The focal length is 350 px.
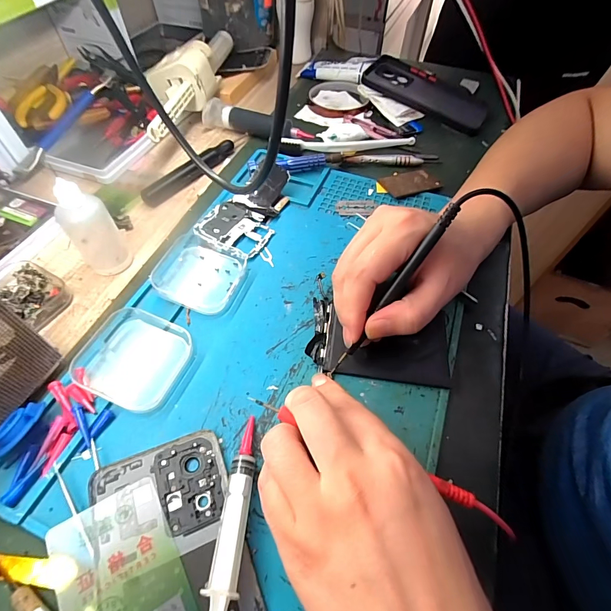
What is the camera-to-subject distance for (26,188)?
0.373 meters

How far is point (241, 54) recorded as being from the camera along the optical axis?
0.518 m

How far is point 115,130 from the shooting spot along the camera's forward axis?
415 mm

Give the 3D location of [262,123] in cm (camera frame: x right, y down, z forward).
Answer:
(-5.1, -21.4, 41.0)

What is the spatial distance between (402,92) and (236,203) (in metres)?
0.281

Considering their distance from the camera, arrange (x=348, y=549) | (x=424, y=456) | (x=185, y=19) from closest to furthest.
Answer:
(x=348, y=549) < (x=424, y=456) < (x=185, y=19)

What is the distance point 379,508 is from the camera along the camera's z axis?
0.147 m

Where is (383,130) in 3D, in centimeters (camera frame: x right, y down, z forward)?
(9.4, -21.1, 42.1)

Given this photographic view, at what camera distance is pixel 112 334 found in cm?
25.4

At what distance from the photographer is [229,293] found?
285mm

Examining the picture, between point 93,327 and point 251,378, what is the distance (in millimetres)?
132

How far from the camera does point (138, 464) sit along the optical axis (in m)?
0.204

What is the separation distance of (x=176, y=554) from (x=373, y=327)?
0.163 meters

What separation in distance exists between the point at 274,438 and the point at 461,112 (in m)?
0.466

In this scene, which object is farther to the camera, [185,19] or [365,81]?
[185,19]

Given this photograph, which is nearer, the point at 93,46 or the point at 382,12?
the point at 93,46

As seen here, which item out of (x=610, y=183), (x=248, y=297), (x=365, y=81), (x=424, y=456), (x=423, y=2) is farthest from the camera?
(x=423, y=2)

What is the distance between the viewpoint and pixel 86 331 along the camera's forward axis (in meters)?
0.268

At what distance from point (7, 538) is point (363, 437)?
0.665 feet

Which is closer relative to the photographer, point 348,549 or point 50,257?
point 348,549

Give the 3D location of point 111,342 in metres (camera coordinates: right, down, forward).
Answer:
(-0.140, 0.027, 0.252)

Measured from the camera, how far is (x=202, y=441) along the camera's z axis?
21.5cm

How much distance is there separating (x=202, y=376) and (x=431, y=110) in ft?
1.382
